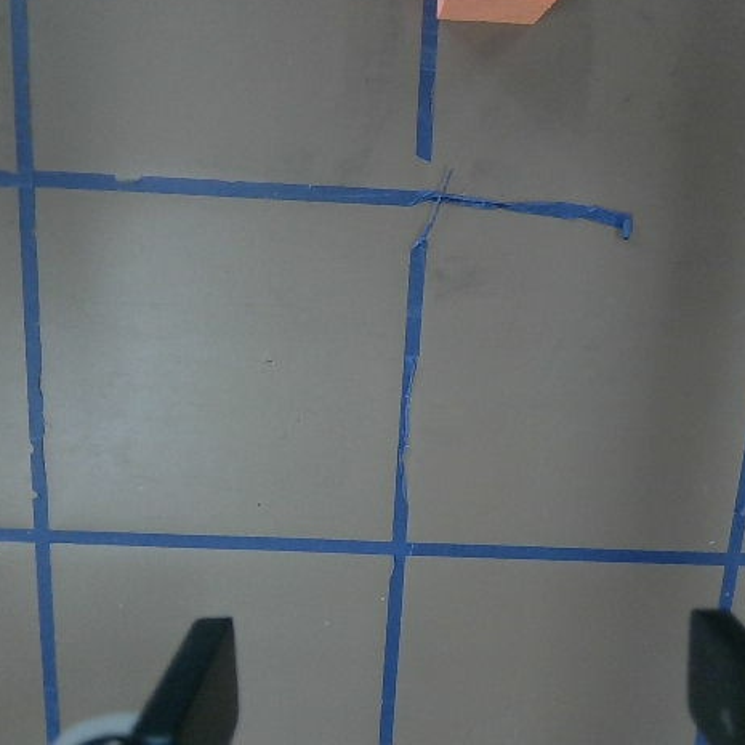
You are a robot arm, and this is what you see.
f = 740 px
Figure out the three-component gripper-frame offset to the orange block. Answer in meters. Format: JSON Use signs: + is right and down and forward.
Answer: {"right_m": 0.051, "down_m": -0.226, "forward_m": 0.263}
